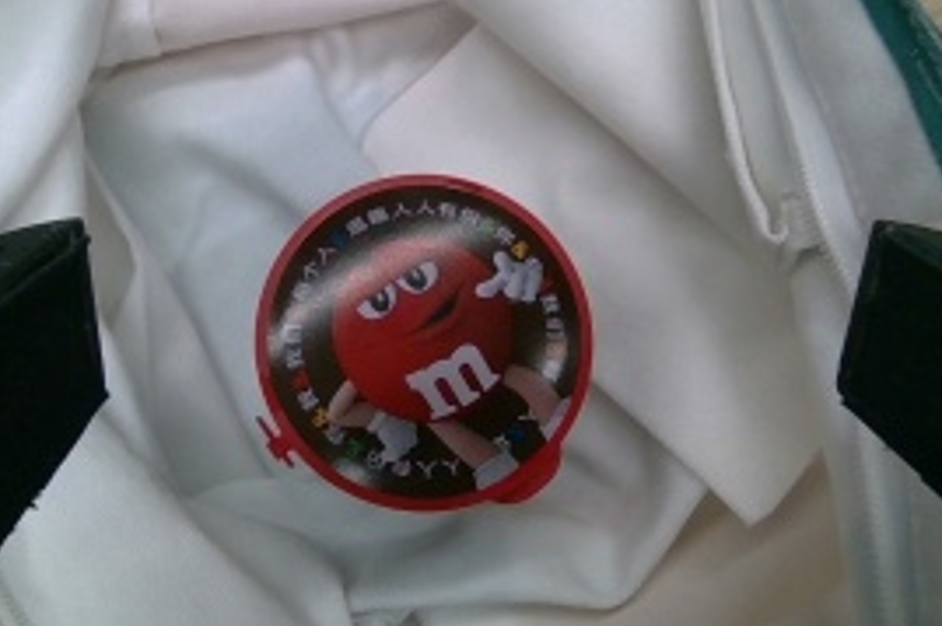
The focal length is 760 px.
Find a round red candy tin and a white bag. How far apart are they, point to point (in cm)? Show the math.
Round red candy tin: at (425, 323), depth ≈ 14.2 cm
White bag: at (155, 29), depth ≈ 22.0 cm
Offset in the image plane ≈ 10.9 cm
Depth offset = 22.0 − 14.2 = 7.8 cm
Straight-line distance = √(offset in the image plane² + depth offset²) = √(10.9² + 7.8²) = 13.4 cm
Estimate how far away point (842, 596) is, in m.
0.156
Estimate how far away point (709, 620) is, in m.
0.188
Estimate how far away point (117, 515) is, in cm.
15.8
